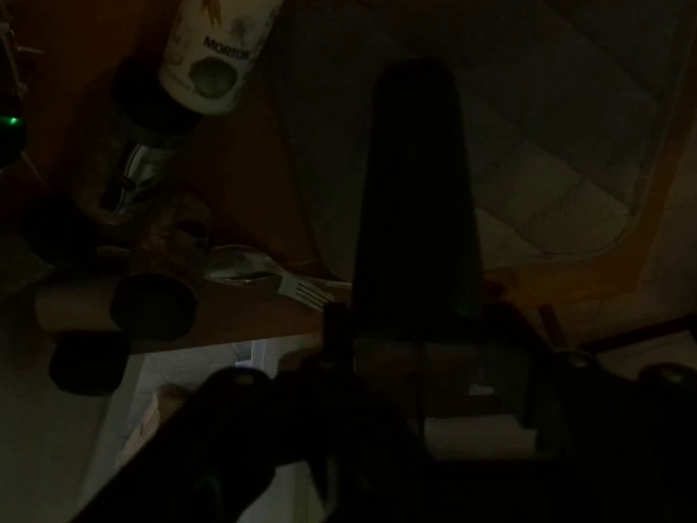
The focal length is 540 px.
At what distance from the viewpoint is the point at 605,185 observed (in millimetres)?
333

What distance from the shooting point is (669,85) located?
28.8 centimetres

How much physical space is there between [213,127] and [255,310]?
163 millimetres

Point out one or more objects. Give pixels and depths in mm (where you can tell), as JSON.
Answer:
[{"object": "quilted mat", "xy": [563, 144], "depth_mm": 313}, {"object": "dark remote control", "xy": [419, 196]}, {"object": "white canister", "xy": [217, 57], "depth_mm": 236}]

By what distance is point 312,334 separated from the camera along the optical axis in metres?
0.444

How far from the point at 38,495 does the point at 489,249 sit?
369 mm

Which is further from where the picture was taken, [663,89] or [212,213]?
[212,213]

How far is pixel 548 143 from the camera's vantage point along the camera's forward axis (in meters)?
0.312

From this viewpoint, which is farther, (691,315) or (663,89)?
(691,315)

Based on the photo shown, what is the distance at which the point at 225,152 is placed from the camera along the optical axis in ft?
1.034

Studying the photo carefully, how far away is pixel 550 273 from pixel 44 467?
40.0 cm

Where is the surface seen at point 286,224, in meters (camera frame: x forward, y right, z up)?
(0.355, -0.041, 0.025)

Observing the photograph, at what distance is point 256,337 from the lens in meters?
0.443

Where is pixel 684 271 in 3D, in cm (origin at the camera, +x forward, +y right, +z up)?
(172.9, 104.4, -3.0)

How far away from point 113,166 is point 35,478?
0.848ft

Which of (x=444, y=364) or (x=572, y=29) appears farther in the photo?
(x=572, y=29)

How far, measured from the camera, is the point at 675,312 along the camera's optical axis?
1.895 metres

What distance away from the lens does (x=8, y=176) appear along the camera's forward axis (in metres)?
0.319
